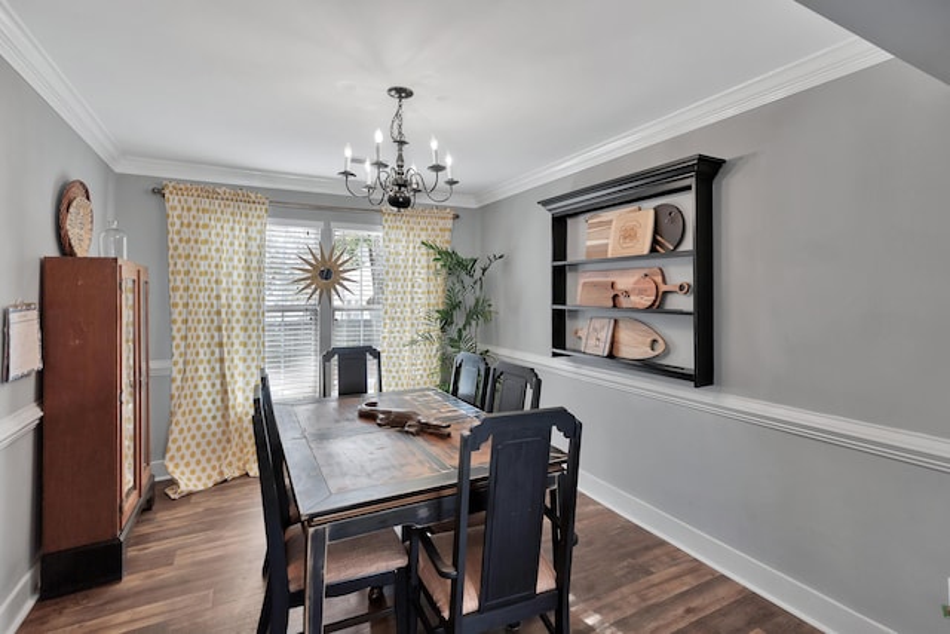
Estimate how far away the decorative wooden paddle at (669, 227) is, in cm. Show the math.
Opposite edges: (669, 203), (669, 251)
Real size: about 29.9 cm
Apparent size = 251 - 203 = 48 px
Focal length: about 480 px
Distance = focal length * real size / apparent size = 480 * 29.9 / 48 = 299.0 cm
